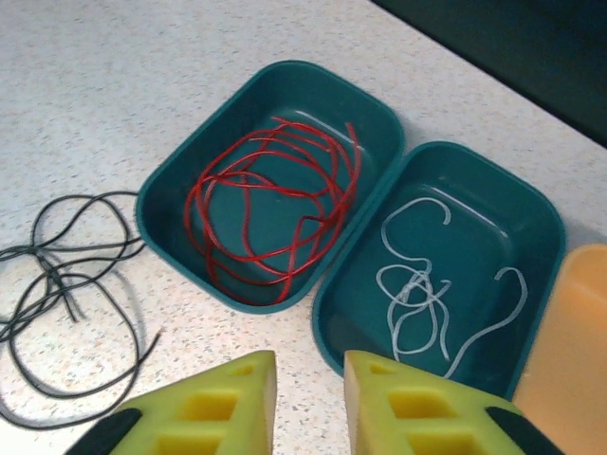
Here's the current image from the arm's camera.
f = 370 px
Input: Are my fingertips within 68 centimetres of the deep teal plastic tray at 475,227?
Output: Yes.
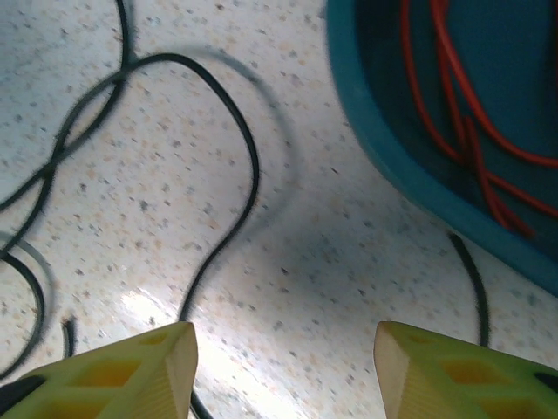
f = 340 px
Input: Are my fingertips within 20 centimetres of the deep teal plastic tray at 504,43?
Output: Yes.
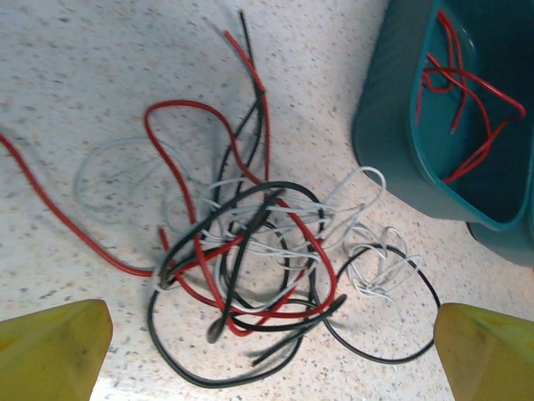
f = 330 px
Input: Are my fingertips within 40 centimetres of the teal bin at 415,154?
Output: Yes.
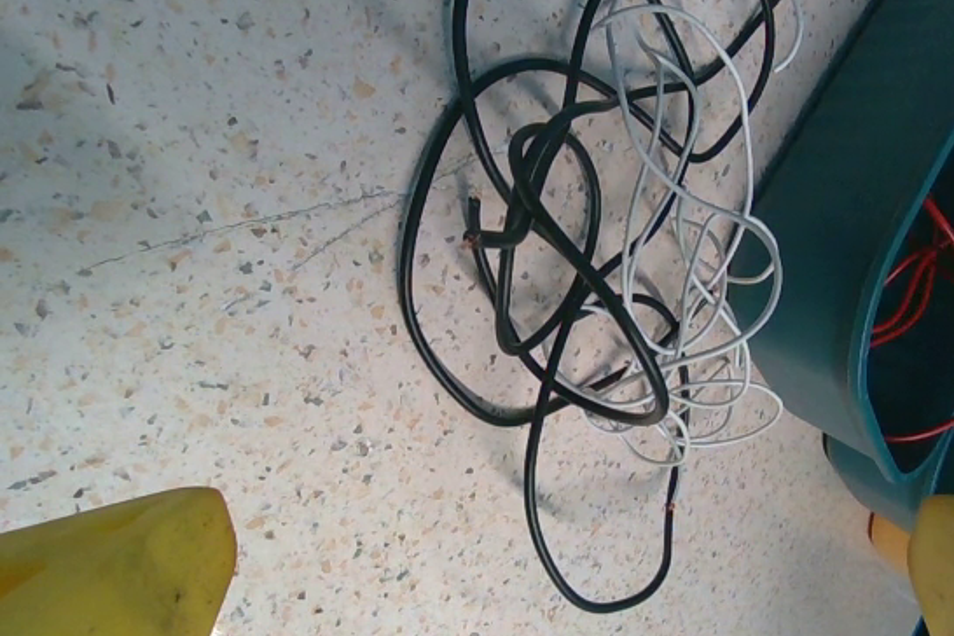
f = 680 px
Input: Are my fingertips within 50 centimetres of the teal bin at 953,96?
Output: Yes.
